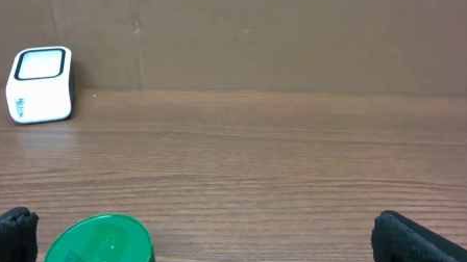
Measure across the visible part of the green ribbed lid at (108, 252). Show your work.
Actual span: about 6.5 cm
Endpoints: (48, 252), (152, 252)
Span in the image = 152 - 48 = 104 px
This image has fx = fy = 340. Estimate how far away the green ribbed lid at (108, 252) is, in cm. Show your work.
Depth = focal length * actual span / span in the image = 340 * 6.5 / 104 = 21.2 cm
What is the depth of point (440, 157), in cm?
43.6
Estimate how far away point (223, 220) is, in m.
0.34
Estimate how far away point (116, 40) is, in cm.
61.3
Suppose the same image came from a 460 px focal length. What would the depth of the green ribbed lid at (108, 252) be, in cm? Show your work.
Depth = focal length * actual span / span in the image = 460 * 6.5 / 104 = 28.8 cm
